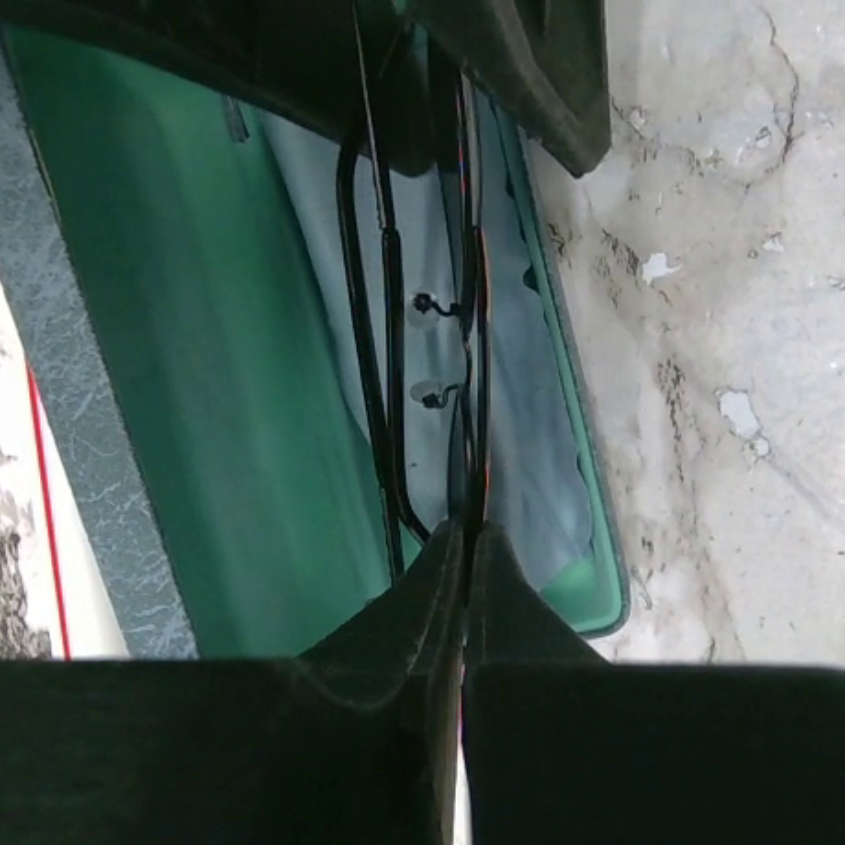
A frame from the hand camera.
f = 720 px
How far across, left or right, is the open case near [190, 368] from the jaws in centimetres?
left: 5.7 centimeters
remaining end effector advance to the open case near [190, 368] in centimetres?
~2.4 centimeters
